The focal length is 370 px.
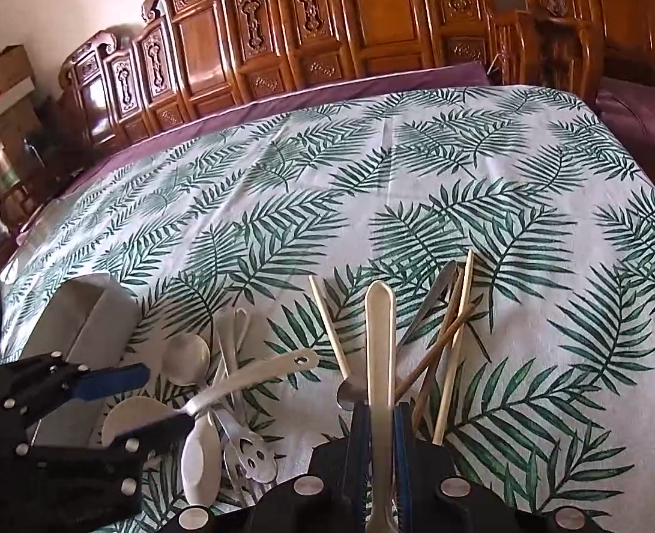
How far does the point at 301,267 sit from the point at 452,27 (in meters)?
1.091

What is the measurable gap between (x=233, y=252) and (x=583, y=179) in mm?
366

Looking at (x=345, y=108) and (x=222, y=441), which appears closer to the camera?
(x=222, y=441)

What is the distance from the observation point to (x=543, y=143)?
1.231 feet

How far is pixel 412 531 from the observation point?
0.201 feet

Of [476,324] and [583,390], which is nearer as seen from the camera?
[583,390]

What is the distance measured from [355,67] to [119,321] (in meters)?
1.137

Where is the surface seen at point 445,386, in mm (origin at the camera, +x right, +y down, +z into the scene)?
(68, 69, 199)

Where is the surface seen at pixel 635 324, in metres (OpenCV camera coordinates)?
(0.209, 0.032, 0.186)

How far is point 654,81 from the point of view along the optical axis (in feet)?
2.498

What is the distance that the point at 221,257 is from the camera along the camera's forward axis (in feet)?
1.204

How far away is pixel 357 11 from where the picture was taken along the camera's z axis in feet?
3.377

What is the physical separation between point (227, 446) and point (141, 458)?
73 mm

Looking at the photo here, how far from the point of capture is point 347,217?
35.2 cm

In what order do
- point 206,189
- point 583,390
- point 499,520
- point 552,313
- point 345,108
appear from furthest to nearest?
point 345,108 > point 206,189 > point 552,313 > point 583,390 > point 499,520

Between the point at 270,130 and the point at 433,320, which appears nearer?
the point at 433,320

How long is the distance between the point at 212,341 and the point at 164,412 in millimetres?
82

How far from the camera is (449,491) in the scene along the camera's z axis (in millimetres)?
68

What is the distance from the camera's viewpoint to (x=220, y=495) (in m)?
0.190

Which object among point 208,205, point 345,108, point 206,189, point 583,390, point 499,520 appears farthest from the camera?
point 345,108

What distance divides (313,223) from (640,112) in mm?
811

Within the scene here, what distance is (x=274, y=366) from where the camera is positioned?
0.783 feet

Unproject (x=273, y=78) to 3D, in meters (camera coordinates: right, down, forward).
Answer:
(-0.217, -0.696, 1.236)
